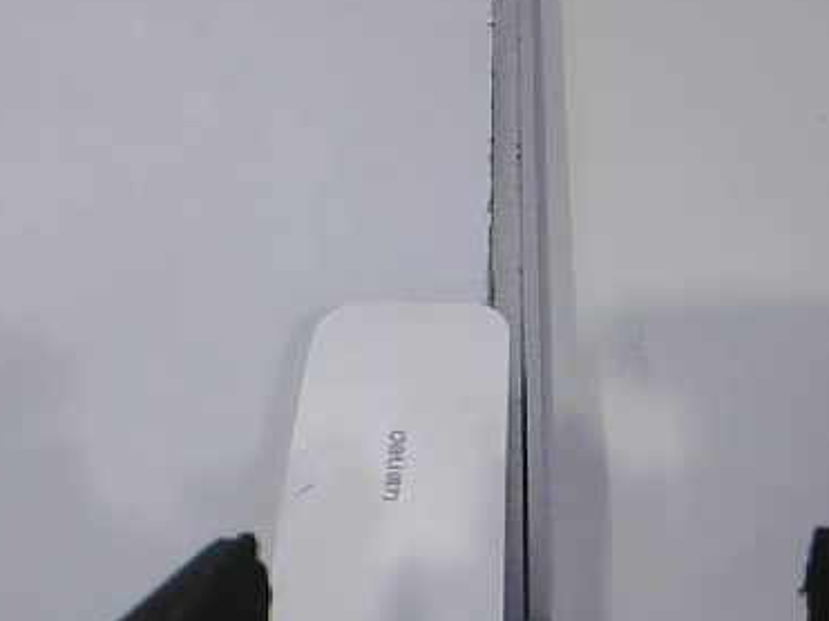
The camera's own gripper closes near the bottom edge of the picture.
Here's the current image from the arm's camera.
- How far away from the fingertips is the white eraser at (389, 557)? Tell me briefly.
- approx 17.1 centimetres
